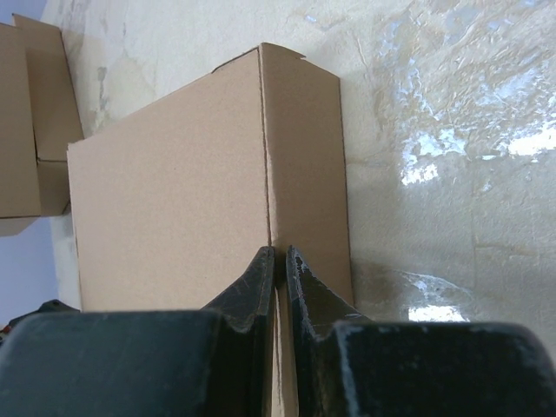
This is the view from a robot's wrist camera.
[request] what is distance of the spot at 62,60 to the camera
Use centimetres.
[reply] Depth: 53.1 centimetres.
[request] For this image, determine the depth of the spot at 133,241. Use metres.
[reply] Looks like 0.233 metres.
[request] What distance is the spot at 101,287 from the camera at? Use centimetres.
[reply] Maybe 28.0 centimetres.
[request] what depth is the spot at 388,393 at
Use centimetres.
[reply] It's 2.9 centimetres away.
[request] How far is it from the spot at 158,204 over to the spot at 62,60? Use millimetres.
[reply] Roughly 483 millimetres.
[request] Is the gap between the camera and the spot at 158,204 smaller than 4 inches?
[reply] nope
